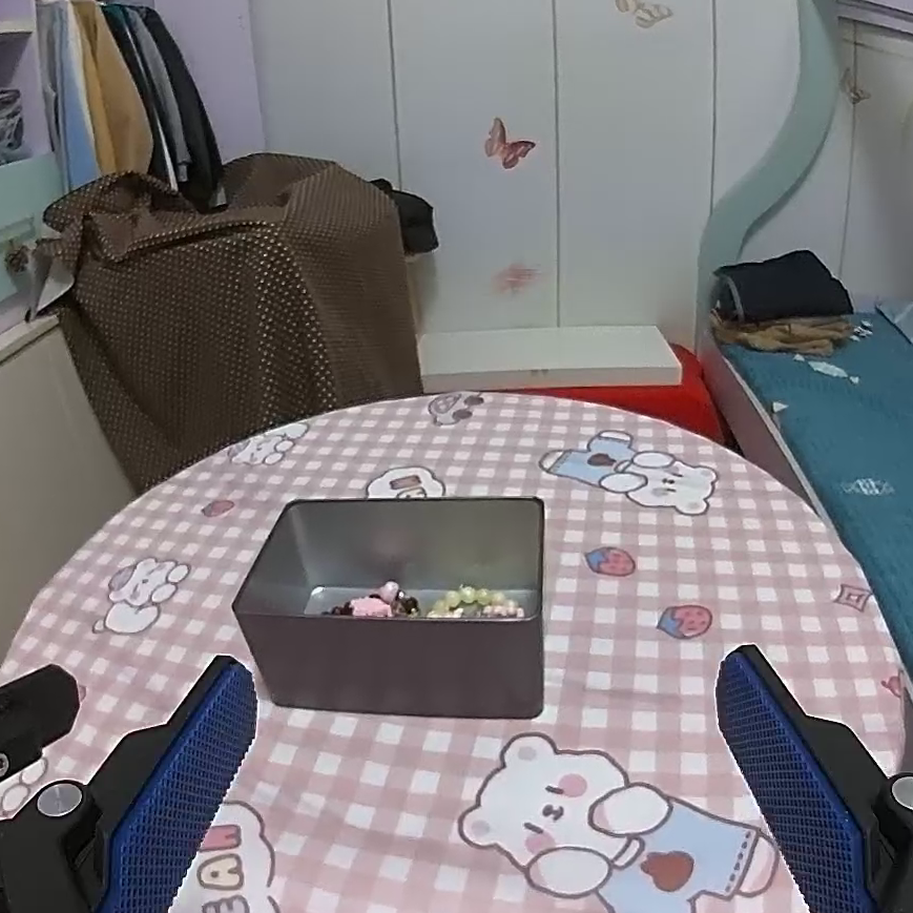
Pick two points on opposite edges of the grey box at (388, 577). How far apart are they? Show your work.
Real size ~ 11.5 cm
Endpoints: (388, 499), (388, 714)
Apparent size = 714 - 499 = 215 px
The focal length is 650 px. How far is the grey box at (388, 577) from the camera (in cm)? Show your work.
Distance from the camera = focal length * real size / apparent size = 650 * 11.5 / 215 = 34.8 cm
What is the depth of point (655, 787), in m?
0.264
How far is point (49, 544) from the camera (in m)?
0.911
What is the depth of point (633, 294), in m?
1.652
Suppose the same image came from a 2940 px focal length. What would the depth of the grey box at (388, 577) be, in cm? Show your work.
Distance from the camera = focal length * real size / apparent size = 2940 * 11.5 / 215 = 157.3 cm
